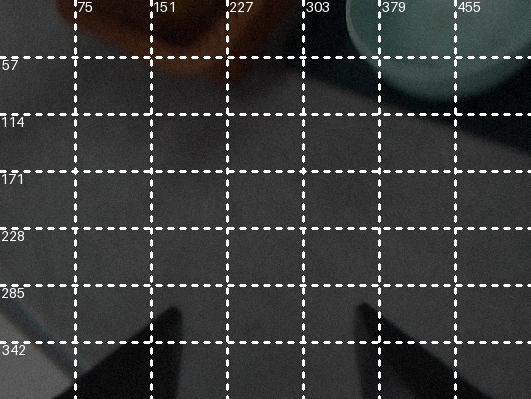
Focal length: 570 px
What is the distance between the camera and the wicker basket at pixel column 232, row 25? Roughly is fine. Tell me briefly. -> The depth is 377 mm.
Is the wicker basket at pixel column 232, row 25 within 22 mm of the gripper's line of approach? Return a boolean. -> False
